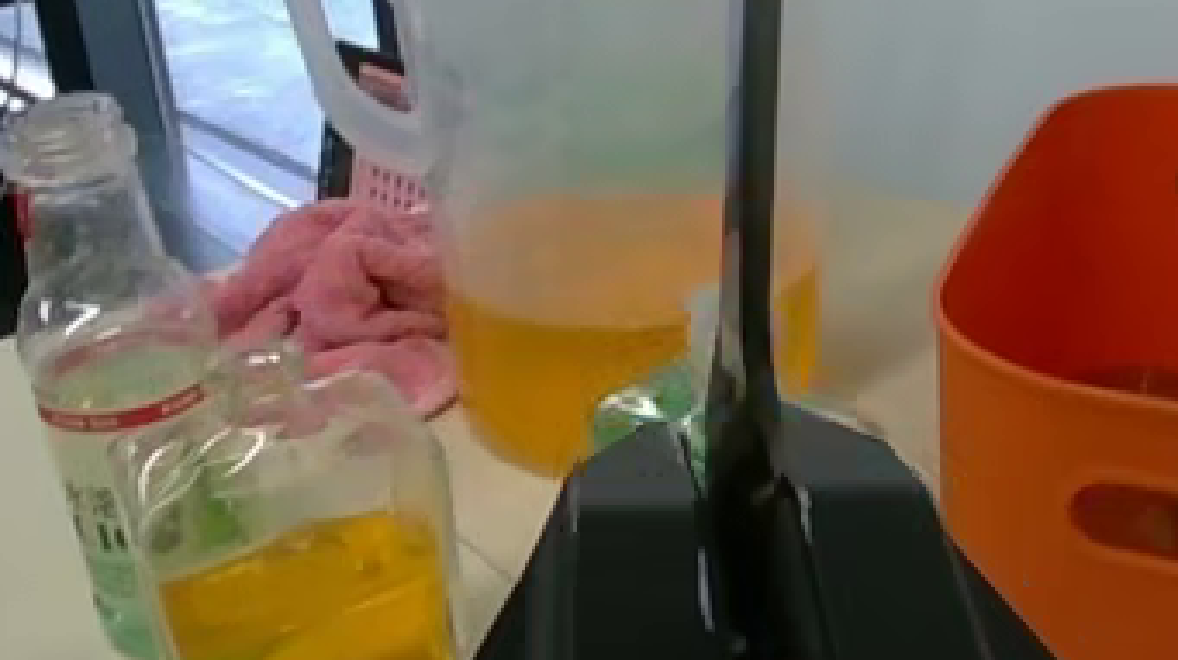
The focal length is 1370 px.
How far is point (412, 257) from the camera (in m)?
0.677
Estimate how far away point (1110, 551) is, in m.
0.344
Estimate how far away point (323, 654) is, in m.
0.394
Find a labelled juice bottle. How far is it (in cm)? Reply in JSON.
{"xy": [115, 323], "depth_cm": 43.2}
